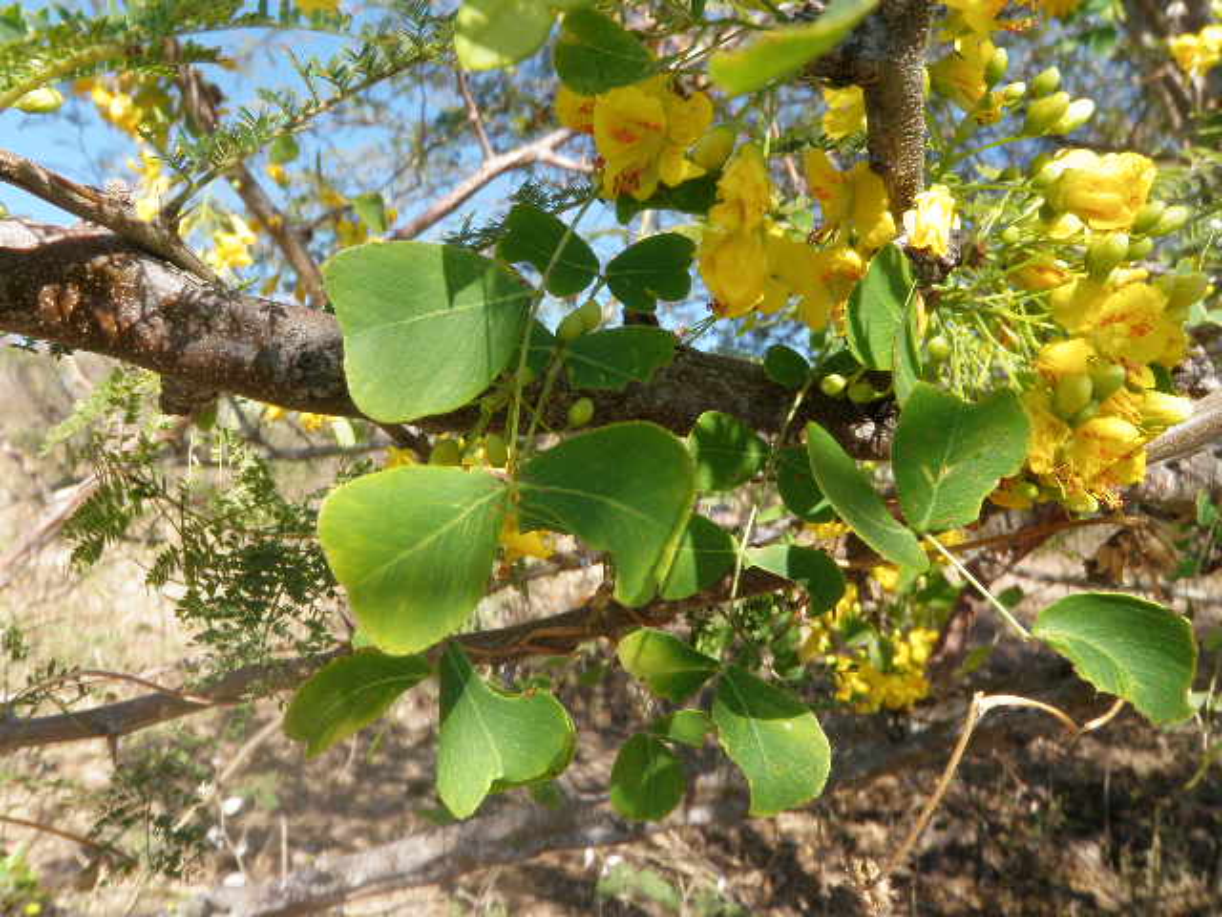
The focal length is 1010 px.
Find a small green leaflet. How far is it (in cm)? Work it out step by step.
Position in the image: (422, 325)
Endpoints: (340, 325), (524, 325)
Apparent size = 524 − 340 = 184 px
Real size ≈ 3.0 cm
Depth = focal length × real size ÷ apparent size = 1010 × 3.0 ÷ 184 = 16.5 cm
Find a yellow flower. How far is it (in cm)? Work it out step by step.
Position in the image: (1100, 186)
Endpoints: (1053, 182), (1150, 188)
Apparent size = √((1150 − 1053)² + (188 − 182)²) = 97 px
Real size ≈ 1.8 cm
Depth = focal length × real size ÷ apparent size = 1010 × 1.8 ÷ 97 = 18.7 cm
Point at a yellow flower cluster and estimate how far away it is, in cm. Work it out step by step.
Position in the image: (640, 132)
Endpoints: (556, 115), (694, 144)
Apparent size = √((694 − 556)² + (144 − 115)²) = 141 px
Real size ≈ 2.6 cm
Depth = focal length × real size ÷ apparent size = 1010 × 2.6 ÷ 141 = 18.6 cm
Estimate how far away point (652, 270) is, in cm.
20.9
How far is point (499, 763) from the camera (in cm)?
16.9
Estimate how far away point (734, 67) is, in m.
0.097
